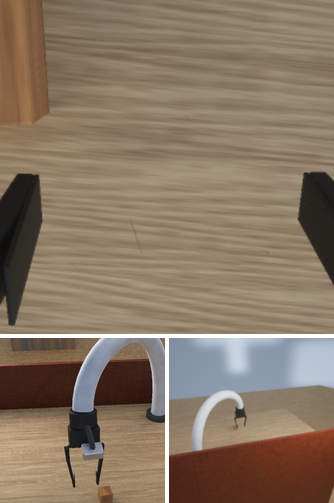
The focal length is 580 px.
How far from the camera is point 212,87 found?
0.541 ft

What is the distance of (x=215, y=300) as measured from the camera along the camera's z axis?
0.578 ft

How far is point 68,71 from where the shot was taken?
0.161m

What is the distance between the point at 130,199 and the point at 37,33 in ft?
0.179

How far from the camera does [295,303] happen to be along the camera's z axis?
17.8 cm

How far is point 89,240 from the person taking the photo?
6.68 inches

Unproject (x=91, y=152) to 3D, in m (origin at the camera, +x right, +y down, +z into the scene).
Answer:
(-0.022, -0.004, 0.165)

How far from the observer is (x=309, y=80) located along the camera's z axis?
16.7 centimetres

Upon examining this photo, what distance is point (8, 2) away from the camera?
0.124 metres

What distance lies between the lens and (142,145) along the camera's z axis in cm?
16.6

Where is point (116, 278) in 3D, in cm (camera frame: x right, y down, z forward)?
(-1.5, 3.3, 17.2)

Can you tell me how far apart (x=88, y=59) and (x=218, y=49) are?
37mm

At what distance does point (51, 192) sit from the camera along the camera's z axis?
16.6 cm

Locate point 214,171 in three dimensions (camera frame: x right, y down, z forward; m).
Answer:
(0.013, 0.001, 0.169)
